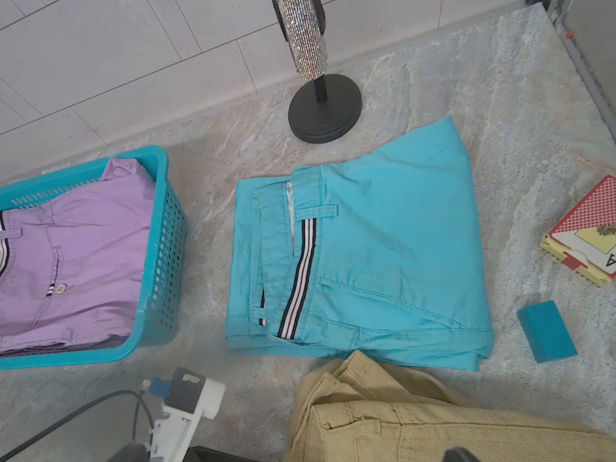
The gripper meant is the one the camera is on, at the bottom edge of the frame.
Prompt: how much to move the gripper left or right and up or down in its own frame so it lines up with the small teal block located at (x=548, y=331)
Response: right by 9.4 inches, down by 3.7 inches

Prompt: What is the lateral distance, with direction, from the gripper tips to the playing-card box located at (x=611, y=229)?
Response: right by 12.6 inches

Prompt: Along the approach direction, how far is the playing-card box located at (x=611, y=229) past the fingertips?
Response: 9.6 inches

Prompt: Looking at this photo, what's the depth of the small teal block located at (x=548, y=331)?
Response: 11.8 inches

